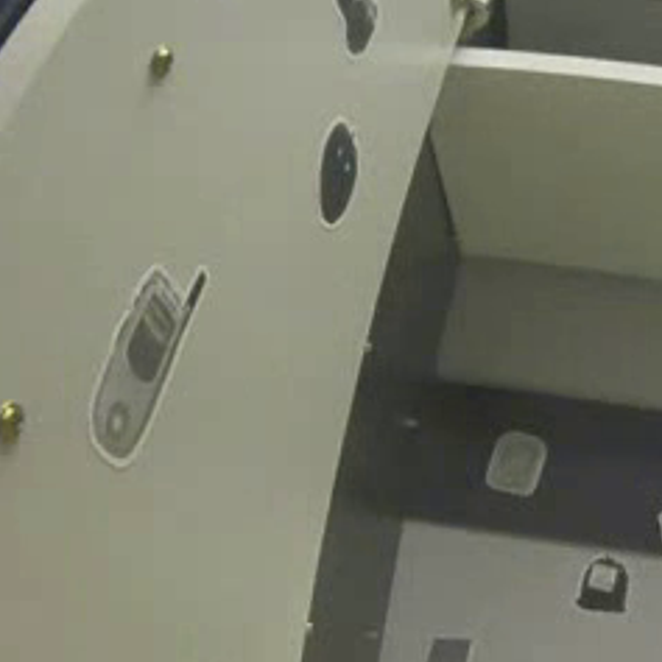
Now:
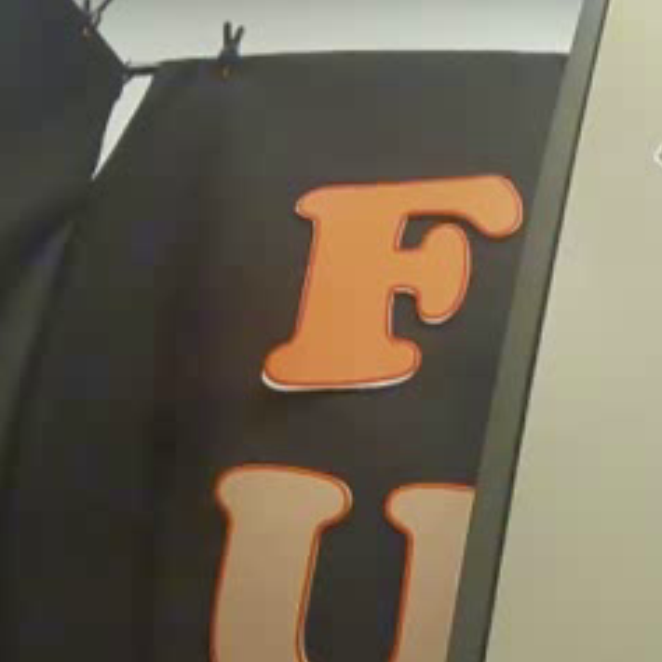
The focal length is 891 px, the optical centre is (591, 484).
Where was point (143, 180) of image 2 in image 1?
hidden
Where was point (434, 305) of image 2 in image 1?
hidden
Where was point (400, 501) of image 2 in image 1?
hidden
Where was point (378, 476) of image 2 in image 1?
hidden
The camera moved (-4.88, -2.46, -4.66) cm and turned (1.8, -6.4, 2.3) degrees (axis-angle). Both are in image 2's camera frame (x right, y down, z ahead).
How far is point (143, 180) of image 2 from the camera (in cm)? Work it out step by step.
Same point in image 1: hidden, so can't triangulate
Depth: about 97.0 cm
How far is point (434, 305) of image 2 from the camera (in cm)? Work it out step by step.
Same point in image 1: hidden, so can't triangulate
Depth: about 95.8 cm
